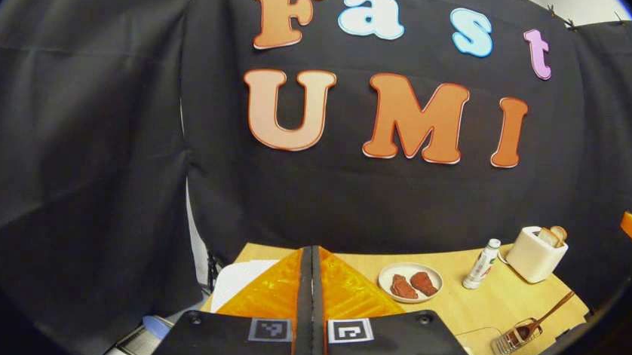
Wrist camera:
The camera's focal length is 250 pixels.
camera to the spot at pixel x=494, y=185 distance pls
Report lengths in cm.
Its depth is about 76.4 centimeters.
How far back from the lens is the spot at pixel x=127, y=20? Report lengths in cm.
41.5 centimeters or so.
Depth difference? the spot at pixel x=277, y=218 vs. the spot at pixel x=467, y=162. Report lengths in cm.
It's 21.3 centimeters farther away.
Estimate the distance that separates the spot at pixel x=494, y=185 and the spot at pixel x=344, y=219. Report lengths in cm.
Estimated: 62.1 centimeters.
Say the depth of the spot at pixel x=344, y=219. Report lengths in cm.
89.8 centimeters.
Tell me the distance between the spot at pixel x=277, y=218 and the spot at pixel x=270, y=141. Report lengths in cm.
They're about 35.8 centimeters apart.
